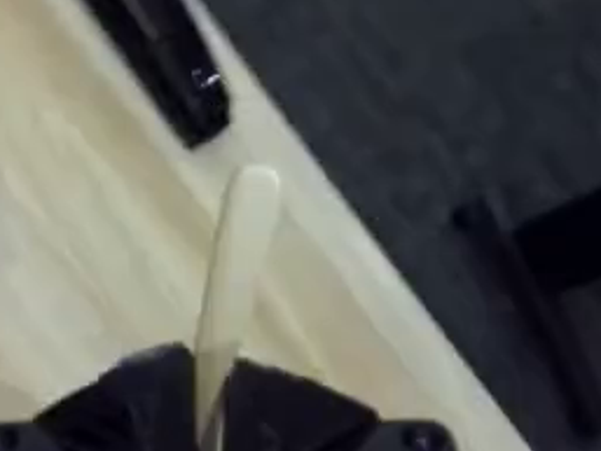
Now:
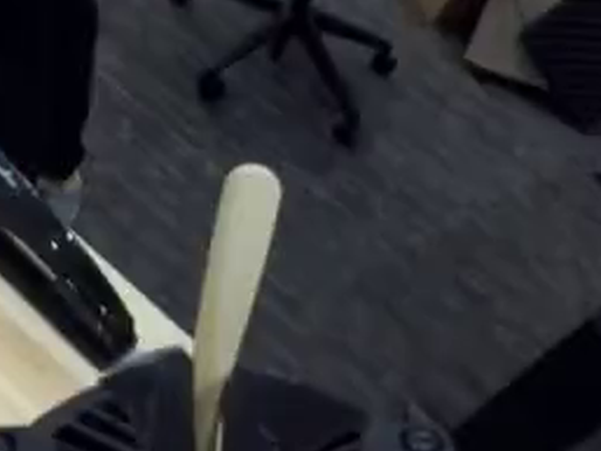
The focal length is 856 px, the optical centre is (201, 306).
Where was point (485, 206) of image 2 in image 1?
out of view
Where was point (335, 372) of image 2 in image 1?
[419, 138]
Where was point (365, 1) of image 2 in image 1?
out of view
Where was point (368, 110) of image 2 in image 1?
out of view
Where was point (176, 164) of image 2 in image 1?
out of view
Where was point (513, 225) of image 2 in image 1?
out of view
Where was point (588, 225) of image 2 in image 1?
out of view
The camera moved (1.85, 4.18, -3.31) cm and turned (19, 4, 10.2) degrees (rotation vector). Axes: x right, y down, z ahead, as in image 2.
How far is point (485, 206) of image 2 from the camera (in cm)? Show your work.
Match in image 1: out of view, so can't triangulate
Estimated depth ≈ 237.1 cm
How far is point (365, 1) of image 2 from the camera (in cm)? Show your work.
Match in image 1: out of view, so can't triangulate
Estimated depth ≈ 275.2 cm
